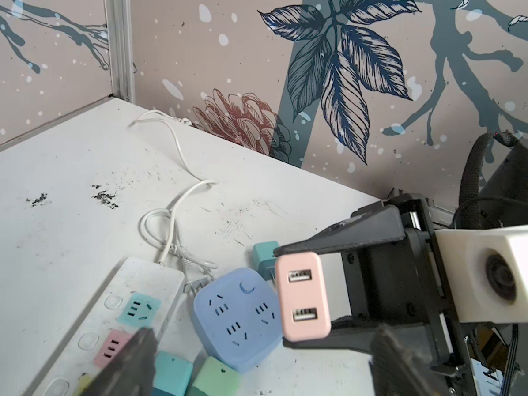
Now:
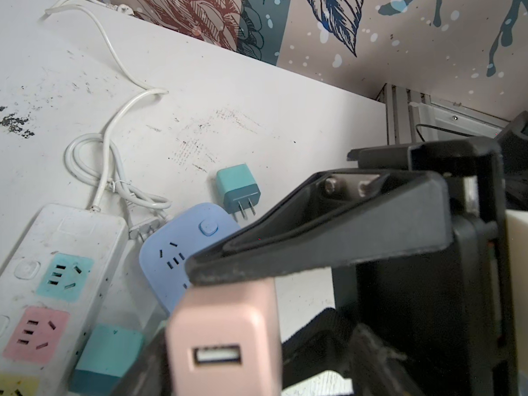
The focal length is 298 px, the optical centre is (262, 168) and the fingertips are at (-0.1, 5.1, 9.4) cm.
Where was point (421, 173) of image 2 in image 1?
[387, 206]
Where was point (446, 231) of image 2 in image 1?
[401, 231]
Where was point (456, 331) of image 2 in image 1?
[416, 291]
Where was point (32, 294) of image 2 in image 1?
[115, 321]
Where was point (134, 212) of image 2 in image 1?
[189, 270]
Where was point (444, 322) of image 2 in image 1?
[411, 289]
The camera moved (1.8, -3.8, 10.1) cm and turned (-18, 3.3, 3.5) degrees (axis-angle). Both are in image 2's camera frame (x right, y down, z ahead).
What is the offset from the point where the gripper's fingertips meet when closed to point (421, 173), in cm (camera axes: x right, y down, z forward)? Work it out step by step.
Match in image 1: (387, 206)
Lens distortion: small, but non-square pixels can throw off triangulation
Depth ≈ 9.0 cm
Right of the camera = (x − centre x) × depth ÷ focal length = (421 − 262) × 9.0 ÷ 298 = 4.8 cm
Down from the camera = (y − centre y) × depth ÷ focal length = (173 − 168) × 9.0 ÷ 298 = 0.2 cm
Offset = (right, down, depth) − fingertips = (4.8, 0.2, 9.0) − (-0.1, 5.1, 9.4) = (4.9, -4.9, -0.4) cm
Would the fingertips close on that exact spot? no
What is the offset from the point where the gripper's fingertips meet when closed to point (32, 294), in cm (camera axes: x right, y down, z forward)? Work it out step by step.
Match in image 1: (115, 321)
Lens distortion: small
Without the rotation = (115, 321) rotated by (18, -3.3, -3.5) degrees = (116, 227)
Shift in x = 116 − 32 = 84 px
Pixels from centre = 116 − 262 = -146 px
Depth = (focal length × move right − pixels from centre × move ahead) ÷ shift = (298 × 1.8 − (-146) × 10.1) ÷ 84 = (536.4 − (-1474.6)) ÷ 84 = 2011 ÷ 84 = 23.9 cm
Right of the camera ≈ -18.5 cm
Down from the camera ≈ 9.5 cm
Offset = (right, down, depth) − fingertips = (-18.5, 9.5, 23.9) − (-0.1, 5.1, 9.4) = (-18.4, 4.4, 14.5) cm
Would the fingertips close on that exact spot? no
